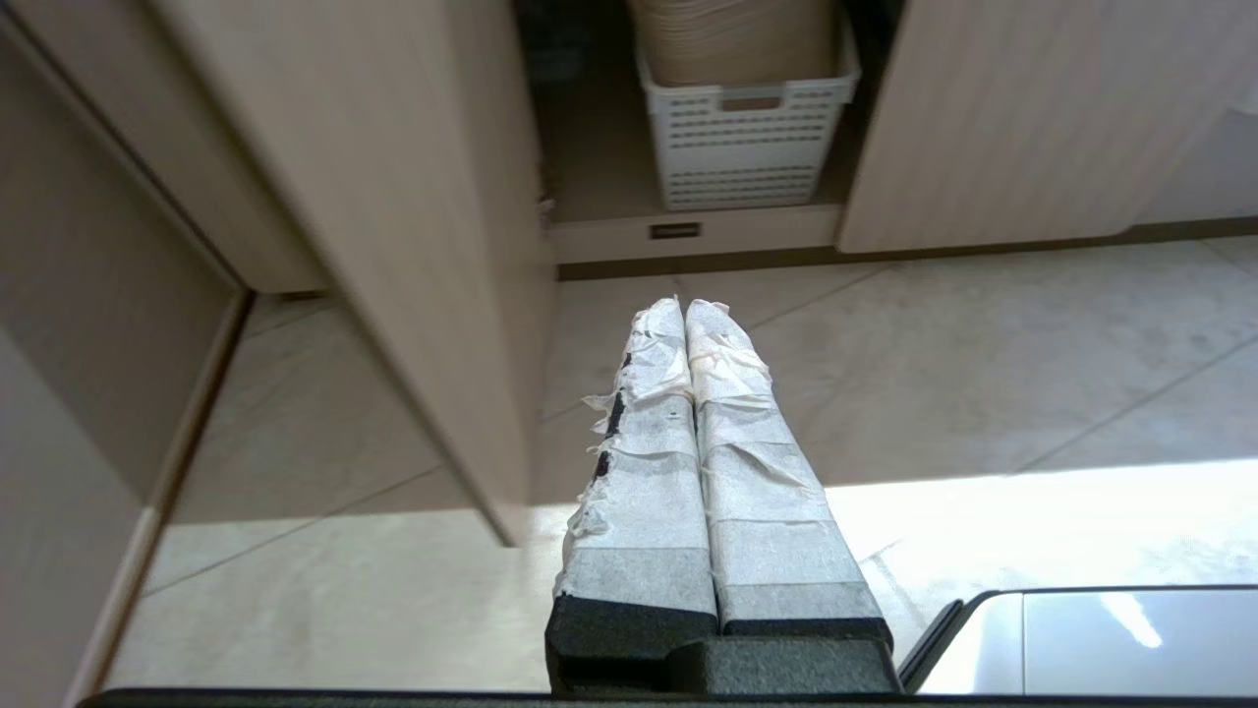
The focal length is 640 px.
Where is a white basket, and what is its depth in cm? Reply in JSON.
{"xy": [740, 158], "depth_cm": 84.1}
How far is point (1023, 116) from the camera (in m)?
0.72
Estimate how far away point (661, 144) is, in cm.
81.9
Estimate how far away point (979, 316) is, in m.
0.88
